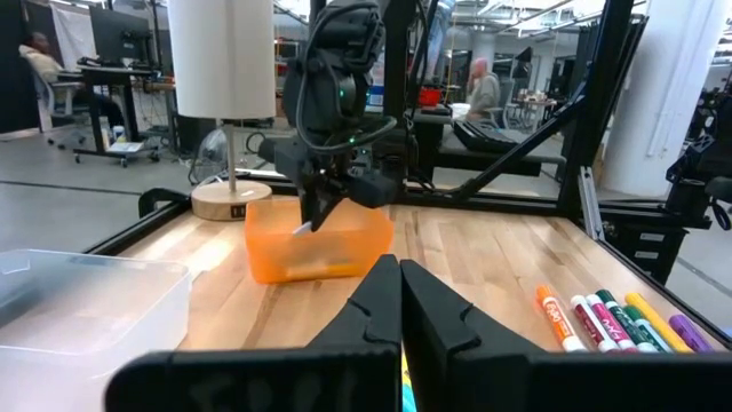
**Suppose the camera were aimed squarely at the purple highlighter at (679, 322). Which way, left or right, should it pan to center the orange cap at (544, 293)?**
left

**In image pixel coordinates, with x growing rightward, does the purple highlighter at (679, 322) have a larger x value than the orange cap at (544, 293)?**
yes

